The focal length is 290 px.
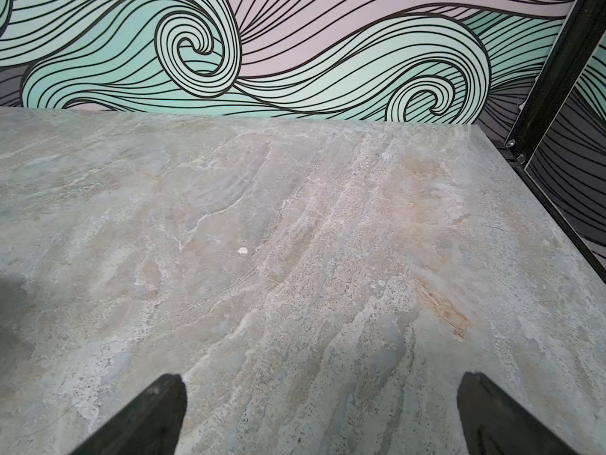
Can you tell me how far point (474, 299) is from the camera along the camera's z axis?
0.730ft

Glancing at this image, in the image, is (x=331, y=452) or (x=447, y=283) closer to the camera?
(x=331, y=452)

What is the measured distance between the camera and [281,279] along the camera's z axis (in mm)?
231

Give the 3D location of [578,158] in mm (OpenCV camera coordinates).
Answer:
(342, -80, 342)

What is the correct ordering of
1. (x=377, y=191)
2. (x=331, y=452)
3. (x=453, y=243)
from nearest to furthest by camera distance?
(x=331, y=452), (x=453, y=243), (x=377, y=191)

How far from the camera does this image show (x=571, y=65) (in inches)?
13.95

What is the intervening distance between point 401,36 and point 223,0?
9.29 inches

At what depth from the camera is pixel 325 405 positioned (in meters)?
0.171

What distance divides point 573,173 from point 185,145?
1.609 feet

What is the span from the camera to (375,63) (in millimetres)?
403

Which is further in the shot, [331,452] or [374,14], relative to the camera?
[374,14]

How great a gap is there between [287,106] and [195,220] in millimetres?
245

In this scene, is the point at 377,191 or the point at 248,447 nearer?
the point at 248,447

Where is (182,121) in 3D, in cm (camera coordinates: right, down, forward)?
(-16.9, -14.0, 41.6)

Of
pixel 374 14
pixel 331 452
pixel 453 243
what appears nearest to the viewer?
pixel 331 452

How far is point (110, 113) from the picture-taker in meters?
0.428

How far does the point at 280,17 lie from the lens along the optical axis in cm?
37.5

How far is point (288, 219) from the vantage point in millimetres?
281

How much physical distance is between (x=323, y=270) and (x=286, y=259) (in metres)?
0.032

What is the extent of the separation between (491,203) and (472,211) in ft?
0.098

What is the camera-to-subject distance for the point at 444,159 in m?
0.365

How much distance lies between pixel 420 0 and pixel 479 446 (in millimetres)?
438

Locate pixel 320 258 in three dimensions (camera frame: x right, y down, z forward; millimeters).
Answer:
(16, 25, 247)
